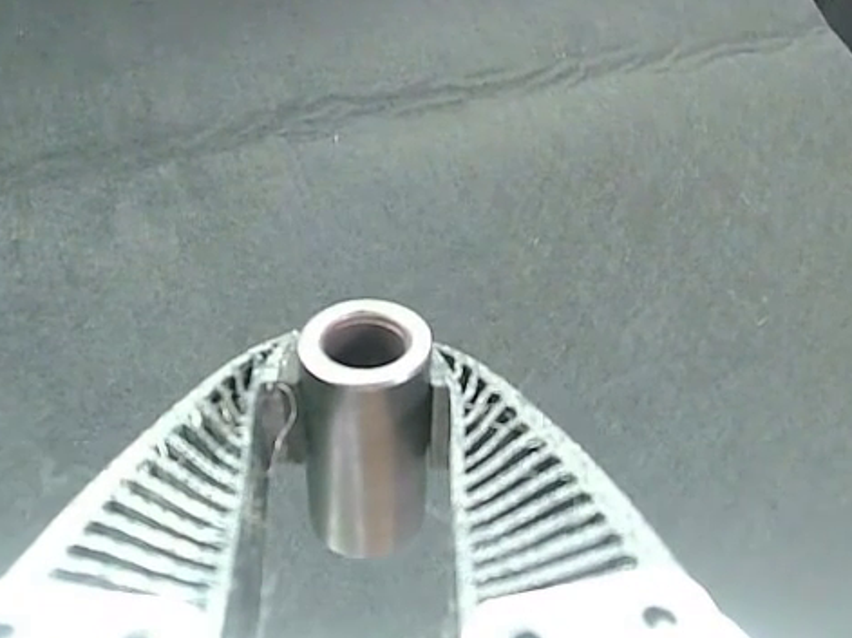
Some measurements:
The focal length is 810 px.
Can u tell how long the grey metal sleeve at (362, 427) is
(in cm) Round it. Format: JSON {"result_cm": 4}
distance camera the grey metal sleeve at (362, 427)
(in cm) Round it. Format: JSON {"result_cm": 12}
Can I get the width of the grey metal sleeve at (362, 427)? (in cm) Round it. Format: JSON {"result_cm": 2}
